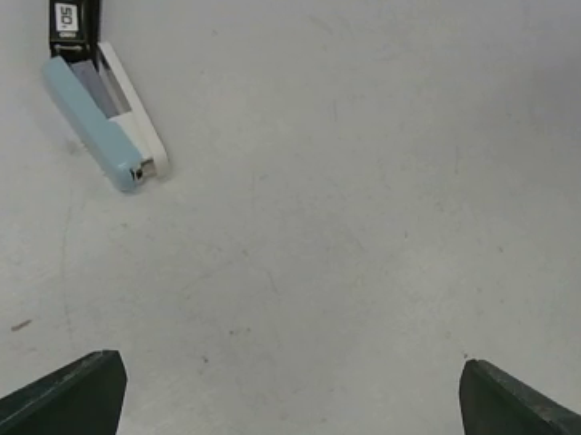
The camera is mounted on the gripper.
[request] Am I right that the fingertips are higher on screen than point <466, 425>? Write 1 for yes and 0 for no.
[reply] 1
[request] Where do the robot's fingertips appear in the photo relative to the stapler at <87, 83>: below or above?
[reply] below
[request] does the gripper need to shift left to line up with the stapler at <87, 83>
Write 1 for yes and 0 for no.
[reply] 1
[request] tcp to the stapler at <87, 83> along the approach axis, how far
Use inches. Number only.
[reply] 11.6
